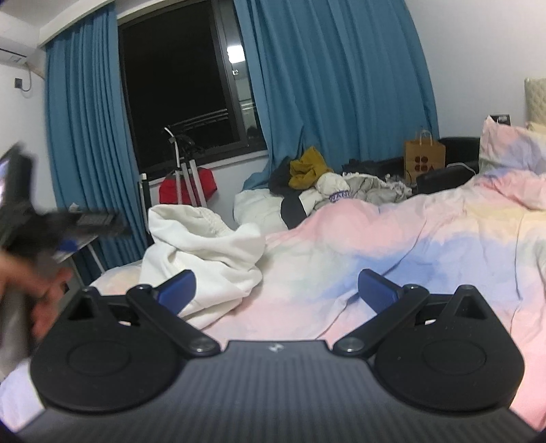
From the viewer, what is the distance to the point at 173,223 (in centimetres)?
47.7

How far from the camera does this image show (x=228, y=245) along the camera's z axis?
46.3cm

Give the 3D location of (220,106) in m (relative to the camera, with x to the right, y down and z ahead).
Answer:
(-0.441, -0.816, 1.787)

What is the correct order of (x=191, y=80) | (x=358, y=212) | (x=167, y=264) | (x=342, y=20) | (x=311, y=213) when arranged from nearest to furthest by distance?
(x=167, y=264)
(x=358, y=212)
(x=311, y=213)
(x=342, y=20)
(x=191, y=80)

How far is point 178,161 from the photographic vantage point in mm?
1425

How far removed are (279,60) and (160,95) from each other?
97.6cm

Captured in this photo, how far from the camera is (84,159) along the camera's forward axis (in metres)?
1.61

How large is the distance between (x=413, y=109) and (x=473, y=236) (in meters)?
1.58

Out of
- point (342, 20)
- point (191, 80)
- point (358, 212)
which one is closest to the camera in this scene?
point (358, 212)

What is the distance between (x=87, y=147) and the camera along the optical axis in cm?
157.5

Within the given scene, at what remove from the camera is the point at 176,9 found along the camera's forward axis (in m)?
1.48

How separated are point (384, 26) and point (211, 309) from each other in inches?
85.92

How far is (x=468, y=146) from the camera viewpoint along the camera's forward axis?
1249mm

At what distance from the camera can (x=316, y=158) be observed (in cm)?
144.4

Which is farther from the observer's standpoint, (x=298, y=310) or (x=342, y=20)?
(x=342, y=20)

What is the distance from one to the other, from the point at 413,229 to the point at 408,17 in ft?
6.67

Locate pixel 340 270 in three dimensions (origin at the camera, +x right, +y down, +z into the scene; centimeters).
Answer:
(12.8, 11.6, 50.3)

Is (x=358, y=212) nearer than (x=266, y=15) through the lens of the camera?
Yes

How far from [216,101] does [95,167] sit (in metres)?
1.12

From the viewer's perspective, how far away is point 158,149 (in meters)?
1.79

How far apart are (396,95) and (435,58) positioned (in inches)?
19.61

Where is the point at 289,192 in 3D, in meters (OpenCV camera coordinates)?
(0.062, -0.114, 1.355)
